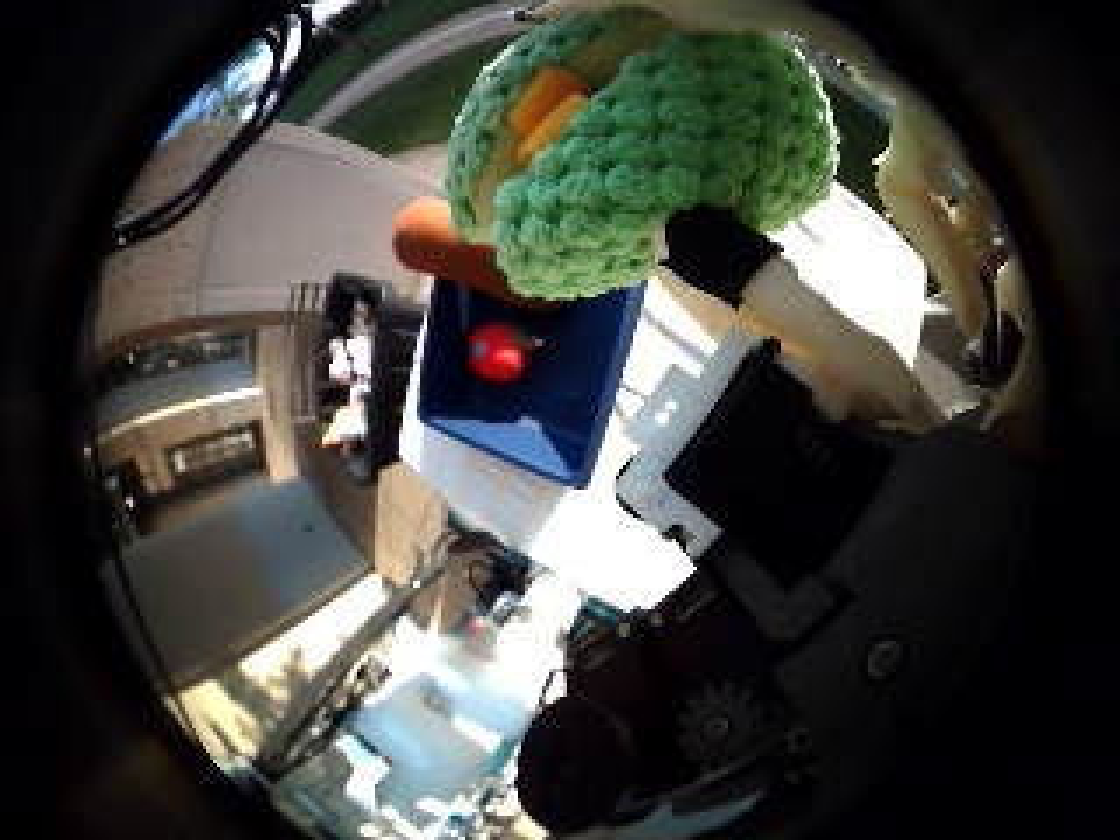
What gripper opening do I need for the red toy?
Around 7.2 centimetres across.
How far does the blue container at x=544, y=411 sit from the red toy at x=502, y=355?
Roughly 10.3 centimetres in a straight line.
